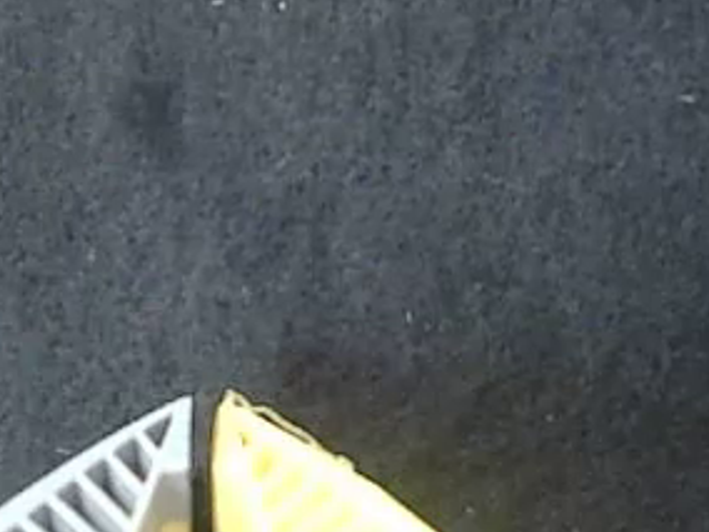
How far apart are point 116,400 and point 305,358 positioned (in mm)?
27

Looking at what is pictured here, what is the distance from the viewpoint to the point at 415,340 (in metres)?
0.153

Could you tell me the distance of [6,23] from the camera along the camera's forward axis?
15.7 cm

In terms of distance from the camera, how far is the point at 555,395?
0.152 meters

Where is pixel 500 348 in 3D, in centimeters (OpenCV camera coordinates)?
(1.9, 1.1, 15.2)

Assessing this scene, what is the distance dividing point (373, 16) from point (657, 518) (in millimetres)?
76

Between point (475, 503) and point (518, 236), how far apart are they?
36 mm

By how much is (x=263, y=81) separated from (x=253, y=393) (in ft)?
0.140

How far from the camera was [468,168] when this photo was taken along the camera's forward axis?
0.153m

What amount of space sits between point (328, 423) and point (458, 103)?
46 mm

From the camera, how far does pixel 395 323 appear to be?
0.153 metres

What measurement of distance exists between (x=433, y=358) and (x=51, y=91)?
0.065 metres

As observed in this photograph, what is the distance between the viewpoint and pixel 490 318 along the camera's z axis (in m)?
0.152

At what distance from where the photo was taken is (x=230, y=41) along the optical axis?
0.510 feet

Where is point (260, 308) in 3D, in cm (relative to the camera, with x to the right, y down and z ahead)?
(-1.3, 0.6, 15.4)

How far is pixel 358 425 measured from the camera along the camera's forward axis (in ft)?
0.500

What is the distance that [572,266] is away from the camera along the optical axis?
0.499 ft

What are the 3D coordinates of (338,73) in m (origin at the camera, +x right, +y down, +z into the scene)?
(-0.002, -0.026, 0.154)
